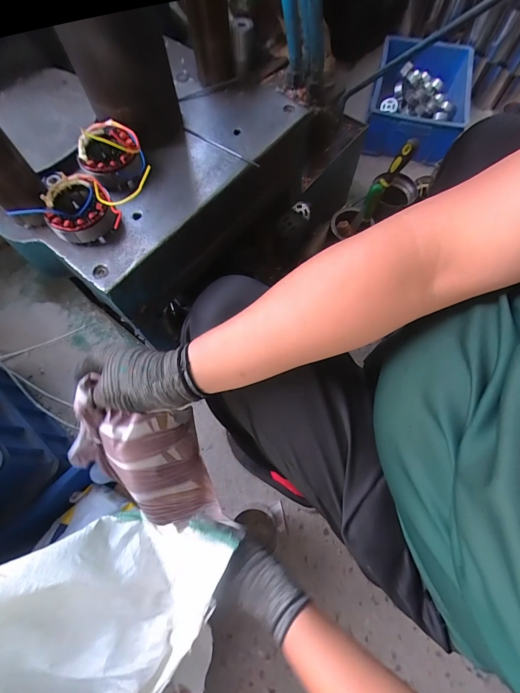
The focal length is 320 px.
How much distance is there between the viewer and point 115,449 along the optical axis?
0.339 metres

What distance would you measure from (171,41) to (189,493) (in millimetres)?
810

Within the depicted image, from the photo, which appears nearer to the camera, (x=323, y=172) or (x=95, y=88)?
(x=95, y=88)

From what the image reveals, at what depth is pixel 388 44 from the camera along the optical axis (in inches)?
41.32

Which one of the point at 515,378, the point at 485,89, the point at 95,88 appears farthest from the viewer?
the point at 485,89

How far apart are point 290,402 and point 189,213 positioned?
31.3 centimetres

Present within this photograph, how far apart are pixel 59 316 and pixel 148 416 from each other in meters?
0.746

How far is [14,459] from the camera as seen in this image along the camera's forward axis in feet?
1.853

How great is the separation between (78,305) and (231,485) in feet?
2.168

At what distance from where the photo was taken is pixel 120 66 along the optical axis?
0.434 m

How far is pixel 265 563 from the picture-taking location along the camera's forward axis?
40.4cm

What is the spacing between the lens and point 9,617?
0.344 m

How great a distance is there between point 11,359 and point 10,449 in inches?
16.43

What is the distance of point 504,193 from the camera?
0.757 ft

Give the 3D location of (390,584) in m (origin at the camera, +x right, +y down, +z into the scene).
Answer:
(0.146, 0.266, 0.361)

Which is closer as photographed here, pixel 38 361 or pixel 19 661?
pixel 19 661

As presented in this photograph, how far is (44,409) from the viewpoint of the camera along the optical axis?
0.810 meters

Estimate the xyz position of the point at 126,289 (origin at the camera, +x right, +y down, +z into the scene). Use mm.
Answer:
(-186, -79, 451)

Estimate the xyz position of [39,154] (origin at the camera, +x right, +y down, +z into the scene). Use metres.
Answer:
(-0.345, -0.301, 0.506)

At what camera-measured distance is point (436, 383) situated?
27.6cm

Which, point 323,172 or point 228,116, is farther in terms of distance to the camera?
point 323,172

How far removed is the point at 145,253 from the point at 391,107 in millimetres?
1030

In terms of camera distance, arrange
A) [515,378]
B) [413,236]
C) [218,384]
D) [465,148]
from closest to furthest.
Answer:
[515,378]
[413,236]
[218,384]
[465,148]
